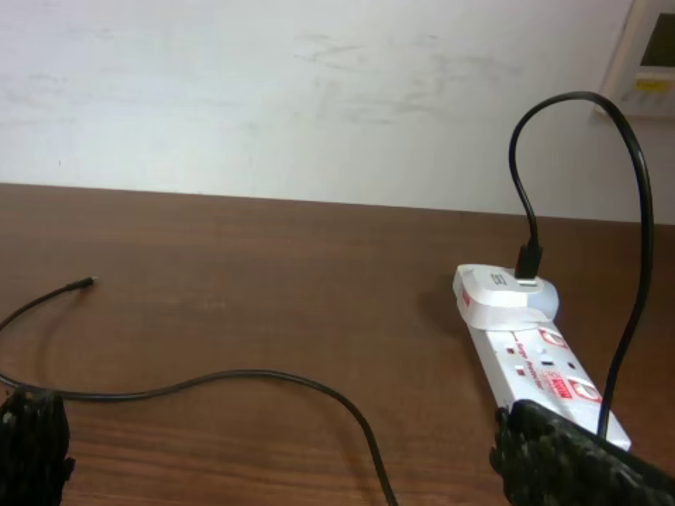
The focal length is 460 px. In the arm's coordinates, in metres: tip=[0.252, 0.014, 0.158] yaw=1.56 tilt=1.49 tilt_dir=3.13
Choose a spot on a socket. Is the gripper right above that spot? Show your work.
Socket: at (525, 338)
Going straight down, the gripper lands: below the picture
Offset right in the picture ≈ 0.179 m
Offset up in the picture ≈ 0.204 m
Picture right, in the arm's axes = (cos(yaw), sin(yaw)) = (cos(1.56), sin(1.56)) = (0.011, 1.000)
Picture up, in the arm's axes = (-sin(yaw), cos(yaw)) = (-1.000, 0.011)
Move = offset right × picture right + offset up × picture up = 0.179 × (0.011, 1.000) + 0.204 × (-1.000, 0.011) = (-0.202, 0.181) m
New position = tip + move = (0.252, 0.014) + (-0.202, 0.181) = (0.050, 0.195) m
Length of the move = √((-0.202)² + 0.181²) = 0.271 m
Lined up (within 0.02 m)? 0.271 ≥ 0.02, so no
